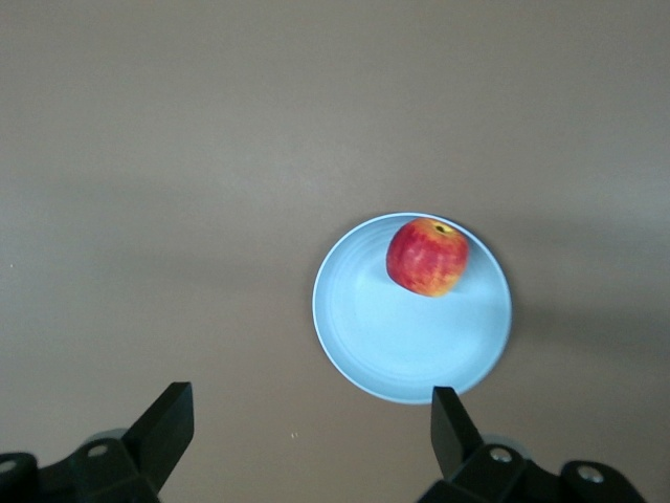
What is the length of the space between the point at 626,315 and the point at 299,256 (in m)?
0.336

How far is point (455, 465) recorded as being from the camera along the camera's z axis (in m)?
0.117

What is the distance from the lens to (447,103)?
40.4cm

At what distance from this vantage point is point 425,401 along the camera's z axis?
1.393ft

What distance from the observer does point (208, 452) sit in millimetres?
525

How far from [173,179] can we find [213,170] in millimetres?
55

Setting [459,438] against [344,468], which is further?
[344,468]

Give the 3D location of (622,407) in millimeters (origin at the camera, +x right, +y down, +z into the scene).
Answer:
(285, 151, 403)

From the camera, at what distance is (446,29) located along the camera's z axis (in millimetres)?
395

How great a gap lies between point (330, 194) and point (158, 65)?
25.6 centimetres

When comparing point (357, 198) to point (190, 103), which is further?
point (190, 103)

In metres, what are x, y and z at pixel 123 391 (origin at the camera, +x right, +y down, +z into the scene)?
(-0.292, 0.183, 0.545)

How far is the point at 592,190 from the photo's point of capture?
1.258 feet

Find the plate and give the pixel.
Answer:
(398, 352)

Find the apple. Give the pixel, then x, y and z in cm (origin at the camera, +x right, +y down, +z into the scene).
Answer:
[427,256], at (7.8, 0.0, 35.5)

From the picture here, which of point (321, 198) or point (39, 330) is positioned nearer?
point (321, 198)

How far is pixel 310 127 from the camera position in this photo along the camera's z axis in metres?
0.439

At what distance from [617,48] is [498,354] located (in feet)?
0.992

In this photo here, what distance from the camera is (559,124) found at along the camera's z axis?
0.383m
